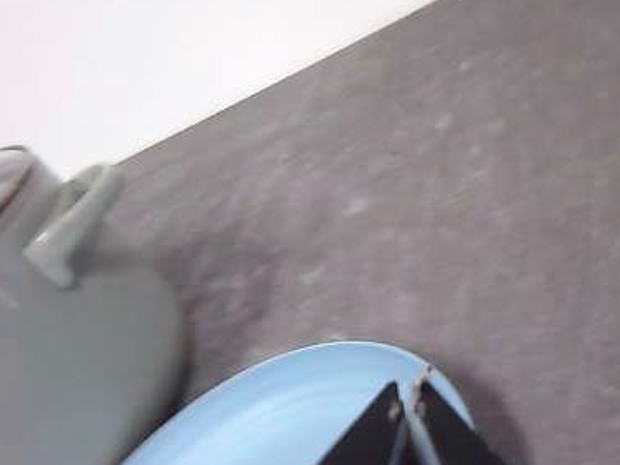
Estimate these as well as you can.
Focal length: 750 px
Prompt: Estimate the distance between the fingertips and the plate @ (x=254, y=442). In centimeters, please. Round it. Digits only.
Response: 23

